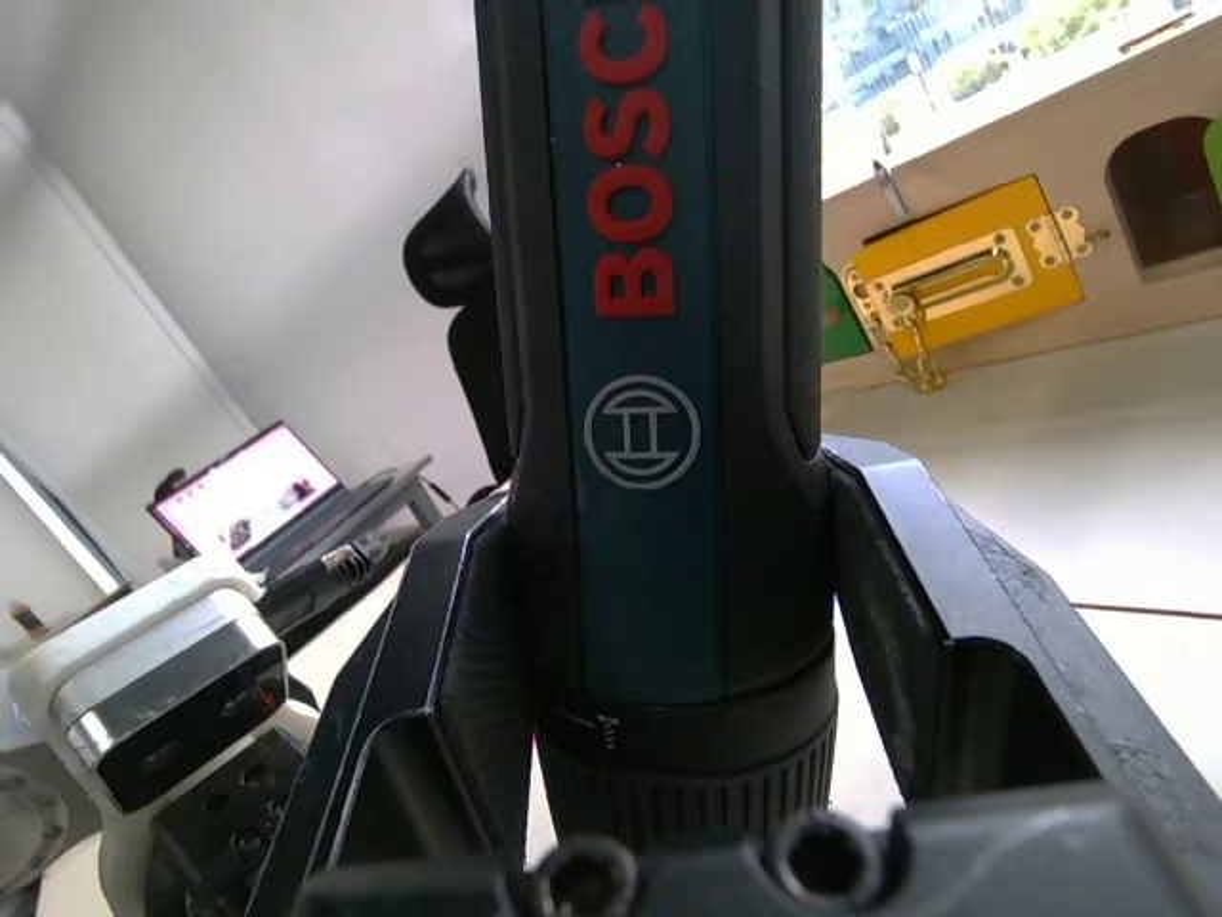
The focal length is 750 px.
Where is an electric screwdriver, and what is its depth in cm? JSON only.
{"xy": [652, 128], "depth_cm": 6.4}
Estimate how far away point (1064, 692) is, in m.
0.055
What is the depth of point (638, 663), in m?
0.079
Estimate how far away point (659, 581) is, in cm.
7.6
